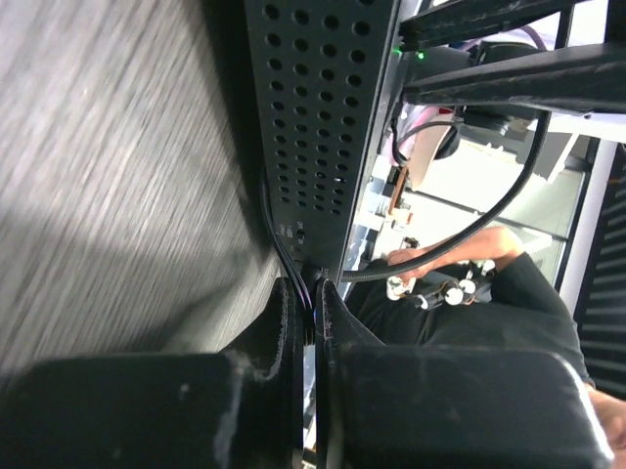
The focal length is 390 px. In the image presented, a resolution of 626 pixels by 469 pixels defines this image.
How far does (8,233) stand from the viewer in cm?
5.0

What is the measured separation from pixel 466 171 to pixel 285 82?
3164mm

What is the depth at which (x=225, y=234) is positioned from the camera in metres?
0.12

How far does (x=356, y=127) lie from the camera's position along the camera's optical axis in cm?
8.9

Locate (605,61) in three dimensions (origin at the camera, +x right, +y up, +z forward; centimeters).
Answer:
(7.0, 4.2, 9.1)

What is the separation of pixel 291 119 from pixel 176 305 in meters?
0.06

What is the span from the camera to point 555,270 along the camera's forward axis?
10.298 feet

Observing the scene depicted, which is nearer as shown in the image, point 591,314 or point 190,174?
point 190,174

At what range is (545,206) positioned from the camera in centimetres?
319.9

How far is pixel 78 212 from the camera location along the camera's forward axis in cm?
6.0

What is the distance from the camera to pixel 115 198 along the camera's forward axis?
0.07 m

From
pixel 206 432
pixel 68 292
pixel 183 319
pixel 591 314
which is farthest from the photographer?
pixel 591 314

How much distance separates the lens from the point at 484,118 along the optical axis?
39.3 cm

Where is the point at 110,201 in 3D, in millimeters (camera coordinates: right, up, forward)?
(-35, 6, 66)

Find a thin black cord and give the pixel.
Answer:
[286, 256]

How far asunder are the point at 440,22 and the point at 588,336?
3506mm

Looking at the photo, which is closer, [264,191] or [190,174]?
[190,174]

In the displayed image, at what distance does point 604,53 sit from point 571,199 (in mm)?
3698
